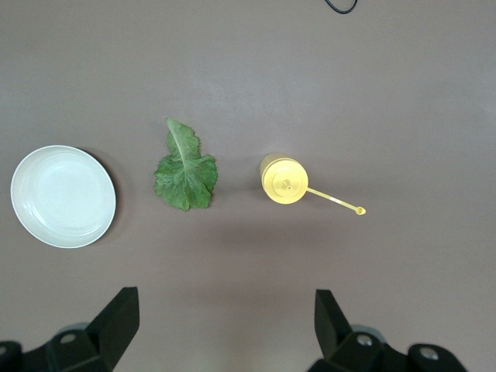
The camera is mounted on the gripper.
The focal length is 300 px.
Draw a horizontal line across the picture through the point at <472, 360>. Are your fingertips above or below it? In the picture, the fingertips are above the point at <472, 360>.
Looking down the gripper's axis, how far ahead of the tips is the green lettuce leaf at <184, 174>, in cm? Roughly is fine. Looks like 40 cm.
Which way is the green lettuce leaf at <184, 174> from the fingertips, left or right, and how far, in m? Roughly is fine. It's 0.11 m to the left.
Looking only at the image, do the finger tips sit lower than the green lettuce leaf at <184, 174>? Yes.
